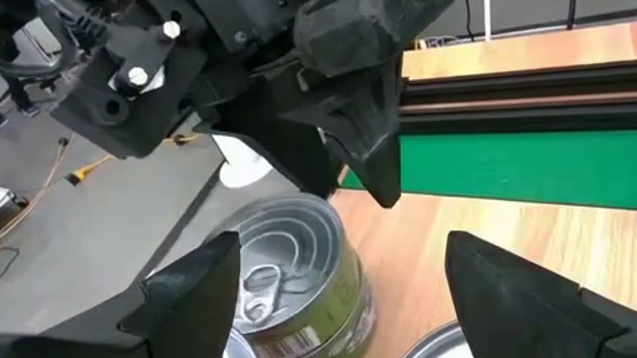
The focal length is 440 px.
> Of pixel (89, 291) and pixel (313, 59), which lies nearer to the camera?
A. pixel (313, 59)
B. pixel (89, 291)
A
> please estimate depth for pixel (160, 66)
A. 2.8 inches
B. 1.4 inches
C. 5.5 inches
C
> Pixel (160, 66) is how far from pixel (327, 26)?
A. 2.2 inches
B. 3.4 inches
A
